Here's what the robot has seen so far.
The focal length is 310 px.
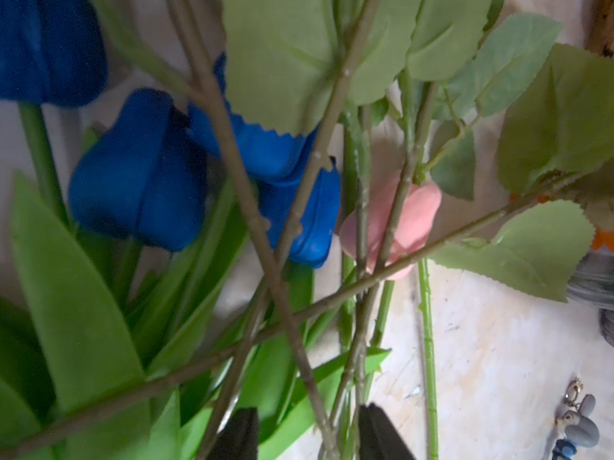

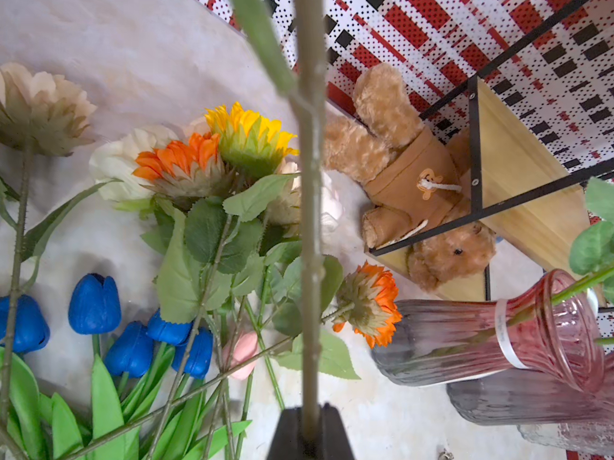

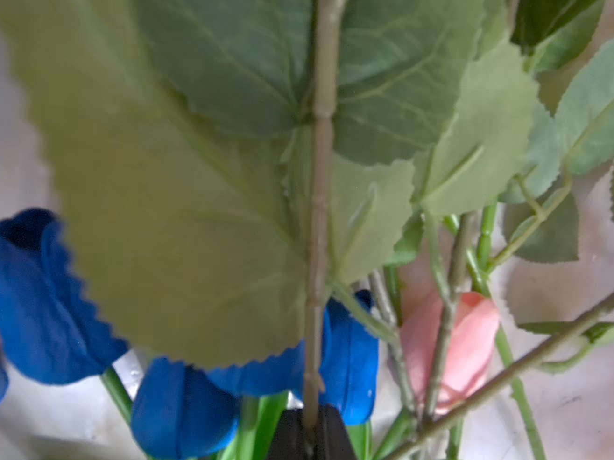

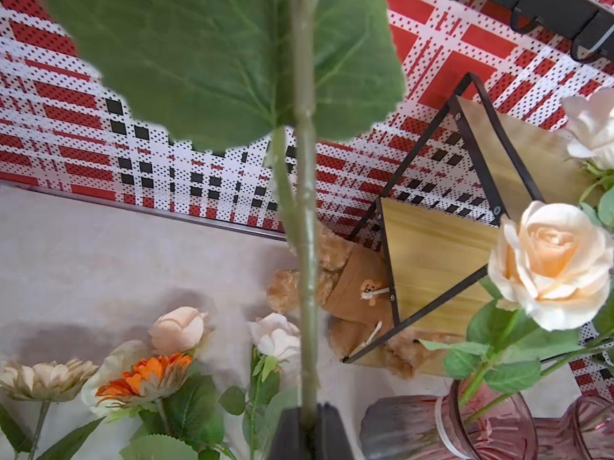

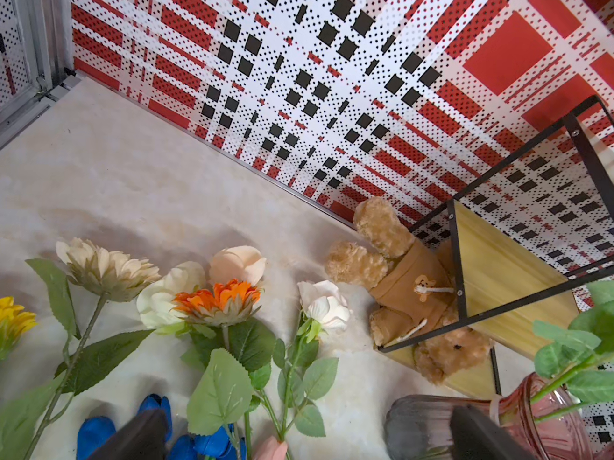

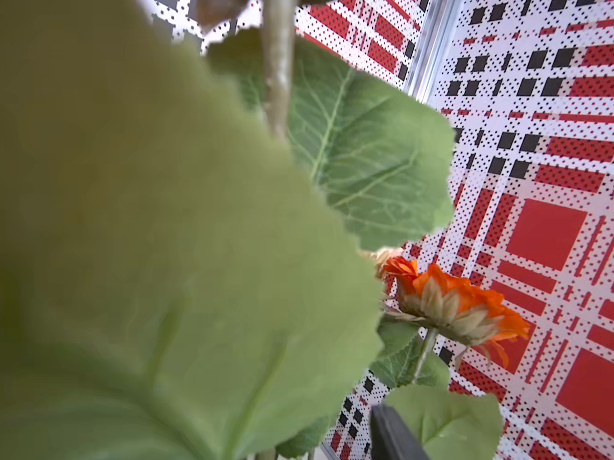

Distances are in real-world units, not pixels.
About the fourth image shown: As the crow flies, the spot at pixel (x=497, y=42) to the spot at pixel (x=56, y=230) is 64.9 centimeters.
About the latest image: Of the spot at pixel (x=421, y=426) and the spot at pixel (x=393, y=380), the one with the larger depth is the spot at pixel (x=393, y=380).
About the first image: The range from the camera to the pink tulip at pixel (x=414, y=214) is 12.8 centimeters.
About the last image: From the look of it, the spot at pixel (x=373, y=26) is 48.9 centimeters from the camera.
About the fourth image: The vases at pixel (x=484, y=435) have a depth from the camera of 34.1 centimeters.
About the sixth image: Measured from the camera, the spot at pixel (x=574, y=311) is 37.3 centimeters away.
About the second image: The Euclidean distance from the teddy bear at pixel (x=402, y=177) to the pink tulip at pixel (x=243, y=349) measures 28.4 centimeters.
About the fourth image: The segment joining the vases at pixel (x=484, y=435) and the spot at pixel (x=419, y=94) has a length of 39.7 centimeters.
